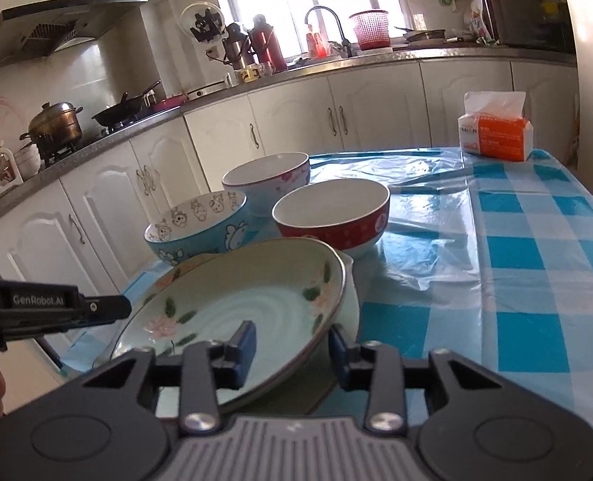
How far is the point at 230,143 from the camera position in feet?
4.95

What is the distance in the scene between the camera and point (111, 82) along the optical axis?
5.160ft

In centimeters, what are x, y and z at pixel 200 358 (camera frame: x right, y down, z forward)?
(-2.6, 3.2, 8.1)

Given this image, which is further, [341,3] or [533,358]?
[341,3]

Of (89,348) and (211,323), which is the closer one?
(211,323)

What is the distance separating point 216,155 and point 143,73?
2.654 feet

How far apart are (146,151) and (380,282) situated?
1.36 m

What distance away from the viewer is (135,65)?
1599 mm

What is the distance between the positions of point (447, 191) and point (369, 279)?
19.3 cm

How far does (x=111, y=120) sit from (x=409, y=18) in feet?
5.35

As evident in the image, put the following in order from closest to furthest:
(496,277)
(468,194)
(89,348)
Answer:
(496,277), (89,348), (468,194)

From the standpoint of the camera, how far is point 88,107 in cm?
142.9

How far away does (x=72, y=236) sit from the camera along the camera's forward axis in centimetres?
96.4

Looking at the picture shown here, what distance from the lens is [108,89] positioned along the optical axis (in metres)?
1.56

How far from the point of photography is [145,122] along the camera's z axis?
1.26m

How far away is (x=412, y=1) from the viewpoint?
4.089 feet

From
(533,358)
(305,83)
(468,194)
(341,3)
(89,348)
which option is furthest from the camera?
(341,3)

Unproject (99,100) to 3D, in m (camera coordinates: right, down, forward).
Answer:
(-1.173, -0.855, 1.503)

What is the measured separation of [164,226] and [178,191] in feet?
4.08

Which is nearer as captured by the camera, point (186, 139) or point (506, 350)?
point (506, 350)

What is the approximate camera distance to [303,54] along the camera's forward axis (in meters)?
1.63

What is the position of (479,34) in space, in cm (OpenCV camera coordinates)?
(81.1, -93.0, 102.2)

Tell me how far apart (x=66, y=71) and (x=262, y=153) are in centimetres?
127.6
